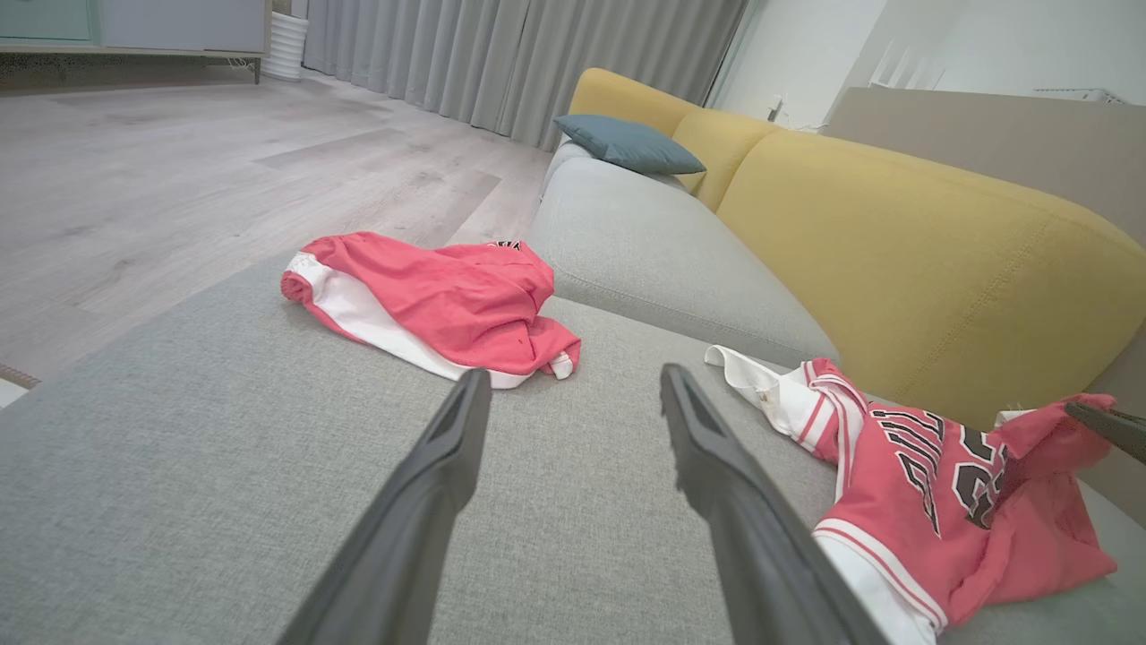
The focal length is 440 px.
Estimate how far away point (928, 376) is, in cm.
65.4
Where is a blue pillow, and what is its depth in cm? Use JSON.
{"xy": [627, 144], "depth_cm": 159.3}
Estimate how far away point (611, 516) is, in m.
0.24
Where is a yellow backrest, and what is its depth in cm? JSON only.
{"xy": [969, 283], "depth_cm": 60.8}
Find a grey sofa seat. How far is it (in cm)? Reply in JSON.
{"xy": [650, 261], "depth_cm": 71.7}
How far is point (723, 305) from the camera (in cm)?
69.3
